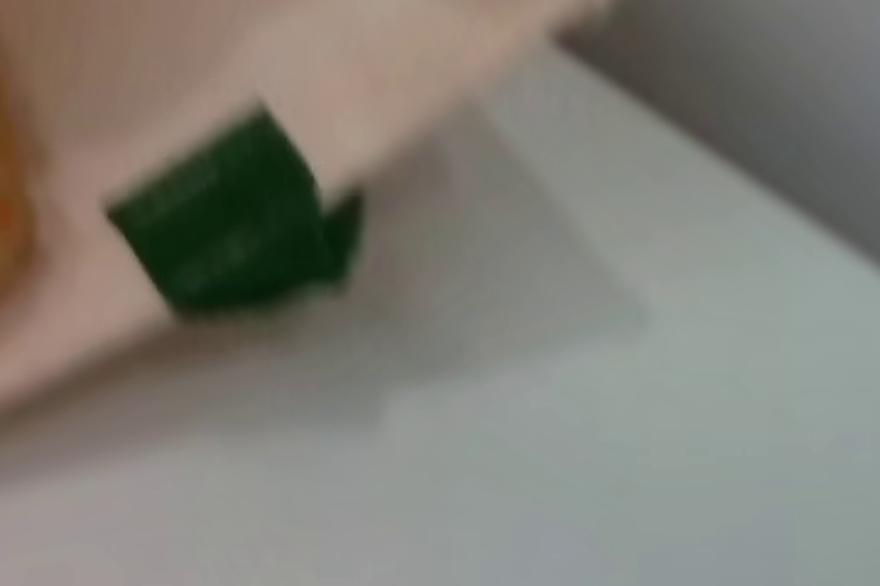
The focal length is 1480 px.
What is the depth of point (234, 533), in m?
0.30
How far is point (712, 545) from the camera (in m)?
0.32
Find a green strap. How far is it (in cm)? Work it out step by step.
Location: (231, 231)
Endpoints: (161, 290), (314, 188)
Size in the image = √((314 - 161)² + (290 - 188)²) = 184 px
Real size ≈ 3.7 cm
Distance = focal length · real size / size in the image = 1480 · 3.7 / 184 = 29.8 cm
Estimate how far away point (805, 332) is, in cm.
36.7
